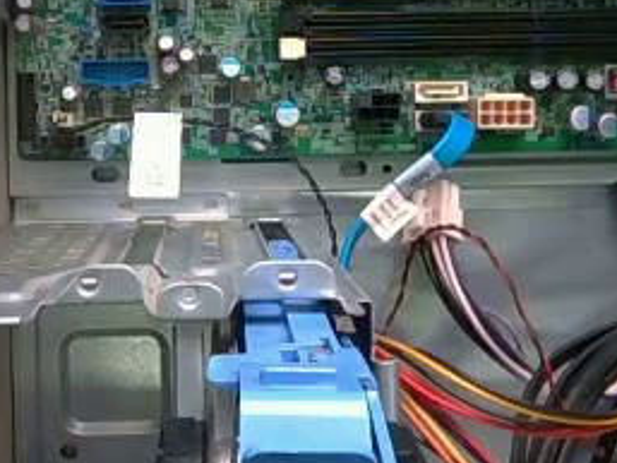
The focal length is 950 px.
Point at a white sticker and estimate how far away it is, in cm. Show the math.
Location: (159, 130)
Edges: (154, 113), (154, 197)
Size in pixels = 197 - 113 = 84 px
Physical size: about 2.4 cm
Depth = focal length * physical size / size in pixels = 950 * 2.4 / 84 = 27.1 cm
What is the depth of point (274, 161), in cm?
32.4
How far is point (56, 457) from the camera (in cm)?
32.9
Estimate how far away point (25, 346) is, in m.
0.330
